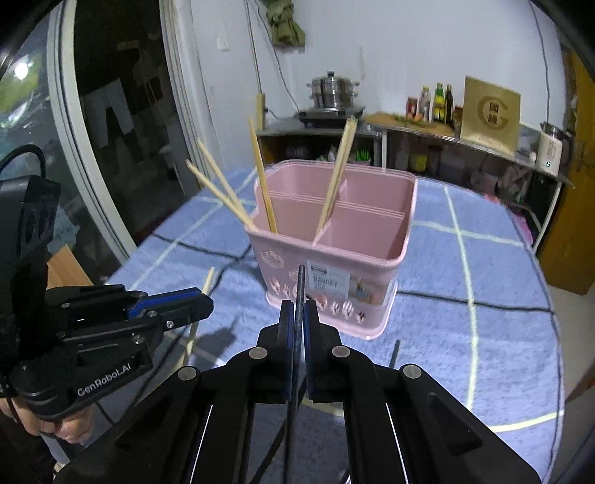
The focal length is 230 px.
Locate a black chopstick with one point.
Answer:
(299, 290)

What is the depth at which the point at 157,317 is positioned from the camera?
0.112 meters

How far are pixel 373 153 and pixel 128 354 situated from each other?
3.951 feet

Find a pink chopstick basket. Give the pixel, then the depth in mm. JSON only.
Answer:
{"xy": [335, 238], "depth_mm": 218}

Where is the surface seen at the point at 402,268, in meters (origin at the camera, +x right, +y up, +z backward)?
(0.143, -0.026, -0.283)

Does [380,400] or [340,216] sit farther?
[340,216]

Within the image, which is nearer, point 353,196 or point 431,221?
point 353,196

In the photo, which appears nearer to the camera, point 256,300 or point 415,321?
point 415,321

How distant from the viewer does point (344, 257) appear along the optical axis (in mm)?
166

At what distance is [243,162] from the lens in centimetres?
125.5

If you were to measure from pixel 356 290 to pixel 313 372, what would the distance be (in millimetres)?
123

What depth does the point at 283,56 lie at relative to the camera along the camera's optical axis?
3.885 feet

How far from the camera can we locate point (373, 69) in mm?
1043

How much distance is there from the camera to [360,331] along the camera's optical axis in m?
0.221

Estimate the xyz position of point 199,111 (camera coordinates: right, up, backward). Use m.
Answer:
(-0.490, 0.700, -0.934)

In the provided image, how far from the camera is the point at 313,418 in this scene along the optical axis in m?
0.165

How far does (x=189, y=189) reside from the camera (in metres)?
1.841

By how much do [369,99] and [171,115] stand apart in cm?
150.5

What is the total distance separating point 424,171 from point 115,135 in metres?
3.257

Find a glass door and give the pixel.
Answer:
[93,112]
